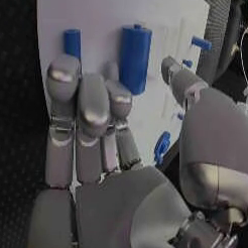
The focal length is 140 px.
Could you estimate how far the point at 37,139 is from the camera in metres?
0.131

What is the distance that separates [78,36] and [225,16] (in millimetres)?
656

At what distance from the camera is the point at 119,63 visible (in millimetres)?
152

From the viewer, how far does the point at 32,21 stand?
0.081 metres

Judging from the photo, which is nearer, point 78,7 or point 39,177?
point 78,7

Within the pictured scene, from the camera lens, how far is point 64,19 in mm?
94

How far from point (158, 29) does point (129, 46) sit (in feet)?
0.261

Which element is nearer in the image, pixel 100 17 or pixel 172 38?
pixel 100 17

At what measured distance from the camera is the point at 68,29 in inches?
3.99

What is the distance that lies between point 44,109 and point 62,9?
0.248ft

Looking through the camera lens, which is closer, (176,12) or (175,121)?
(176,12)

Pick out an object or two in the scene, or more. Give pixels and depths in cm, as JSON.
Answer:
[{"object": "blue cylinder", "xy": [134, 59], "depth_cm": 12.8}]

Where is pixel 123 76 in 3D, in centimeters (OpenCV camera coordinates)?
(-0.1, -4.1, 14.2)

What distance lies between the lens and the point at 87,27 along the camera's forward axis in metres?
0.110

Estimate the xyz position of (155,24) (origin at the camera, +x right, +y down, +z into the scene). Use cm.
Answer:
(4.2, -10.9, 16.1)

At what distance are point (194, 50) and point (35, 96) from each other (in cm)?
32.7

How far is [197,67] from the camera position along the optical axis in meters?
0.342

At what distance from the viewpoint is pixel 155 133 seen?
0.312m
